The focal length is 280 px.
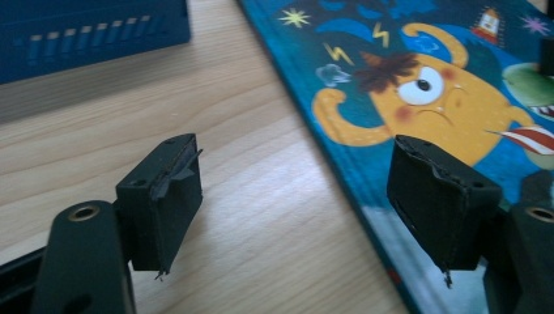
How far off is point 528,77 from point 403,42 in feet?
0.259

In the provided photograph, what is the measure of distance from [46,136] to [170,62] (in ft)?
0.213

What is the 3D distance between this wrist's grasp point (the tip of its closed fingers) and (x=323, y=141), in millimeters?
28

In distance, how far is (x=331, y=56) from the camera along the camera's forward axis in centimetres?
15.5

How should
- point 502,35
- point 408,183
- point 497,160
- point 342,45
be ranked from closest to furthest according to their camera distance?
point 408,183
point 497,160
point 342,45
point 502,35

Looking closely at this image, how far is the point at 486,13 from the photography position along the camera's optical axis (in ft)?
0.654

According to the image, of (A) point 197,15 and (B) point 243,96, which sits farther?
(A) point 197,15

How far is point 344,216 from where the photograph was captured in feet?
0.393

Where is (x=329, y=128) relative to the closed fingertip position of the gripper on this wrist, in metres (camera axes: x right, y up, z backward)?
(0.020, 0.009, -0.025)

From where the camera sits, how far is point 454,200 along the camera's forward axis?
6.9 cm

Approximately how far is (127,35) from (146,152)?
62 mm

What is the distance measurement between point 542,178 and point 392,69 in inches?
3.47

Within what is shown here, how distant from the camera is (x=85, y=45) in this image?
5.15 inches

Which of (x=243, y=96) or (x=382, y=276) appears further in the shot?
(x=243, y=96)

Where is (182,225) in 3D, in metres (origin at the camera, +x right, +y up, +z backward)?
(-0.027, -0.020, -0.081)

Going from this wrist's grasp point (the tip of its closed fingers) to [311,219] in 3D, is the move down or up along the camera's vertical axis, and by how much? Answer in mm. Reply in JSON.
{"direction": "down", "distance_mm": 30}

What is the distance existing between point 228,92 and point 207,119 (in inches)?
0.78

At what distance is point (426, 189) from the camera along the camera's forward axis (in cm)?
7.9

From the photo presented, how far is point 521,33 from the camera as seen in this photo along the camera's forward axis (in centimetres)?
19.3

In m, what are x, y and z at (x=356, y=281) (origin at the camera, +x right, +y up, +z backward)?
(0.030, -0.048, -0.108)

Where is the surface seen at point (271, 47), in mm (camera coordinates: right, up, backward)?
(-3, 59, -153)

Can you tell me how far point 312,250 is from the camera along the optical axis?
0.111 m

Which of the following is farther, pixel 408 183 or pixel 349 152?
pixel 349 152

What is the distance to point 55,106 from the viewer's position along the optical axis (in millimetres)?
125

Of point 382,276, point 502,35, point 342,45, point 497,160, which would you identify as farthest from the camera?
point 502,35

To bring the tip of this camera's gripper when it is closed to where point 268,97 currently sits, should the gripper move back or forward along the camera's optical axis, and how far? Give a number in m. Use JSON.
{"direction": "forward", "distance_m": 0.037}

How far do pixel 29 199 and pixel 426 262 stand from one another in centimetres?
15.3
